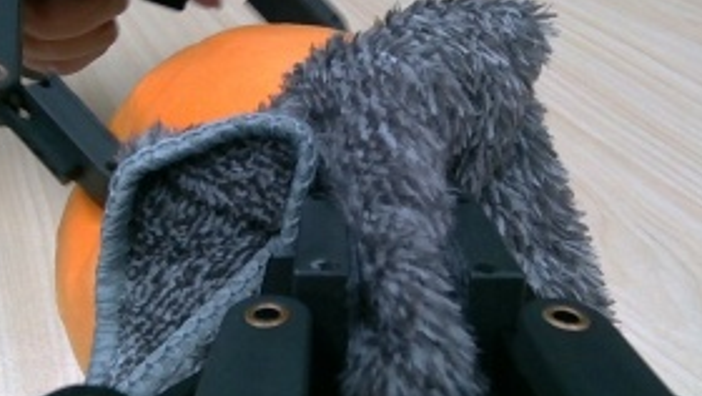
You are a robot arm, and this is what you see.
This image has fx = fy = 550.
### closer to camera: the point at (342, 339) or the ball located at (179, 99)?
point at (342, 339)

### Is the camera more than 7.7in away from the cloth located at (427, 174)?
no

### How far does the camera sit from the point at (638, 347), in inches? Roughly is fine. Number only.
7

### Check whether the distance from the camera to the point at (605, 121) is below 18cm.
no

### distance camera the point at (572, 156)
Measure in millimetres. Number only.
249

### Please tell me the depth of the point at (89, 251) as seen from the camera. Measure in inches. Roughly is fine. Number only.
5

